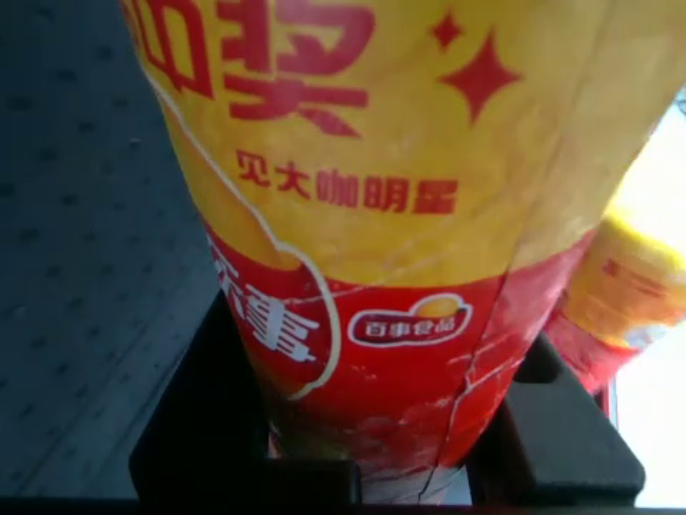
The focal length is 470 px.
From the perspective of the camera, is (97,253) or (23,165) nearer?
(23,165)

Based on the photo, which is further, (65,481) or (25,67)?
(65,481)

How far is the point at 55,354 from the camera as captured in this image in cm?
22.3

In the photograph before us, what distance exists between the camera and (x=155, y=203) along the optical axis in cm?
27.2

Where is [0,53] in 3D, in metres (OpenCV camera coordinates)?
(-0.125, -0.074, 0.162)

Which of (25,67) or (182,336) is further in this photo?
(182,336)

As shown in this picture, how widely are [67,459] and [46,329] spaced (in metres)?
0.09

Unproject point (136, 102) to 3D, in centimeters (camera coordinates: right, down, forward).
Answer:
(-10.7, -8.0, 23.5)

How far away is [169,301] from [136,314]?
0.03 m

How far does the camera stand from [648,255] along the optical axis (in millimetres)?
174

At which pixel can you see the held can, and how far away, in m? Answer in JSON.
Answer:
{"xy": [678, 258], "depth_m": 0.169}

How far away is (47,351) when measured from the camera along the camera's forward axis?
21.8cm

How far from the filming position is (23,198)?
0.18 m

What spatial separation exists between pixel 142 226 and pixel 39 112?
9.3cm

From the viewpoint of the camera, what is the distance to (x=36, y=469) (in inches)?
9.00

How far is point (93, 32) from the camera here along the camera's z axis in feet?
0.65

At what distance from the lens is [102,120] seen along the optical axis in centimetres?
21.6

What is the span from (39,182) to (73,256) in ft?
0.14
